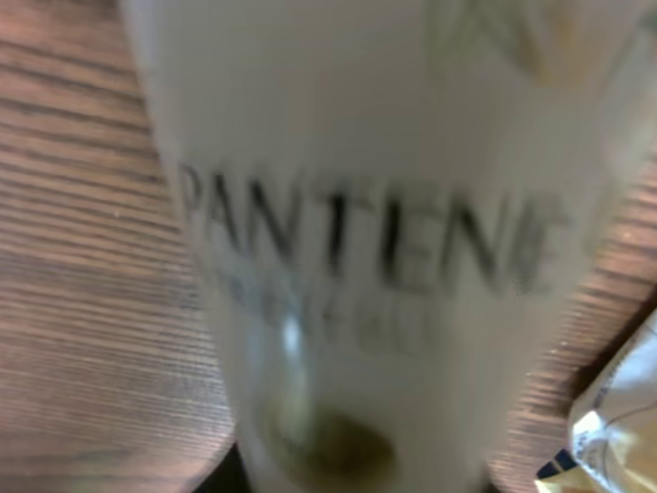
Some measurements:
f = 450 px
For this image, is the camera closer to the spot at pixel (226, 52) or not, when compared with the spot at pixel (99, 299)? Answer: Yes
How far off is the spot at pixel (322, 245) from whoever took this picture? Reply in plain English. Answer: Looks like 0.105 m.
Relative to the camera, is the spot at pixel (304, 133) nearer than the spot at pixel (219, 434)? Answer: Yes
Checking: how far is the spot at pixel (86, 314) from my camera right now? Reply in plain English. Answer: Looks like 0.131 m.
